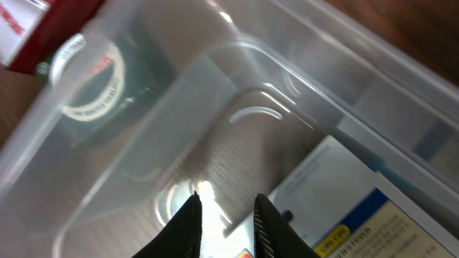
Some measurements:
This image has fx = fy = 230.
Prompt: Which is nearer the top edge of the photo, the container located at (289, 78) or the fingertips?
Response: the container located at (289, 78)

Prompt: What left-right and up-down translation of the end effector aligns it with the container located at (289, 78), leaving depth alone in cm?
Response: 3.6 cm to the right; 4.1 cm up

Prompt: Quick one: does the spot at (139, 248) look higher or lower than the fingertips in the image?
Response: lower

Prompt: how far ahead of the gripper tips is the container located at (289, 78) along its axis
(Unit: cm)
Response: 6.6 cm

